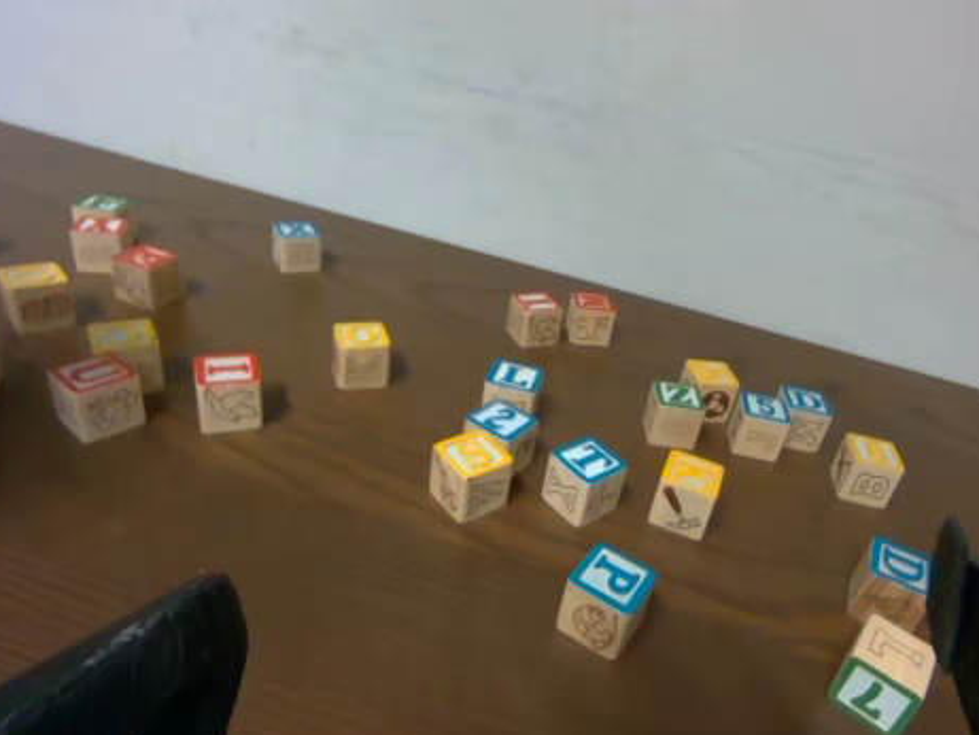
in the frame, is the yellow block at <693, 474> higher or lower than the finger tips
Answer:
higher
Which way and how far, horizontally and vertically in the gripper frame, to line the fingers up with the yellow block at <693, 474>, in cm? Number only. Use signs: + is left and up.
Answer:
(-5.8, -12.4)
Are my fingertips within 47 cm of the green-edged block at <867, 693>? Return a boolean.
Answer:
true
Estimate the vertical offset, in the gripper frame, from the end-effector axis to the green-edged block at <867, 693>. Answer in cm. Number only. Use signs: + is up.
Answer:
-16.6
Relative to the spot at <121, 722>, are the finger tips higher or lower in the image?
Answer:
higher
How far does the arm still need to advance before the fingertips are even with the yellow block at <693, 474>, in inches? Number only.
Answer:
9.3
